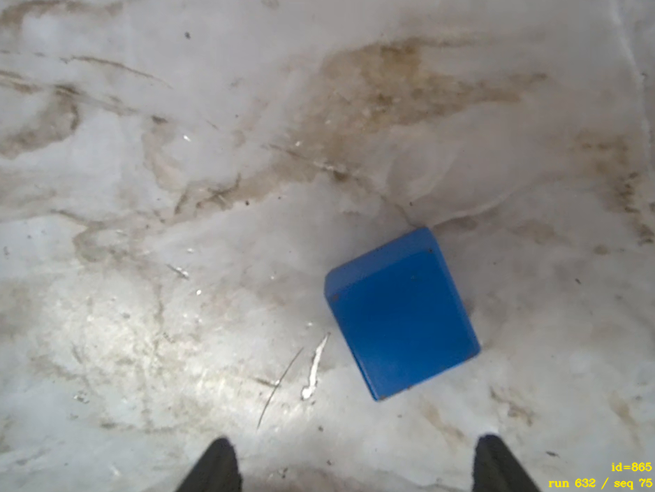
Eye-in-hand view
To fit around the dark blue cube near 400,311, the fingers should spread 2.9 centimeters.
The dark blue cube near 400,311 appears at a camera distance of 11.3 centimeters.
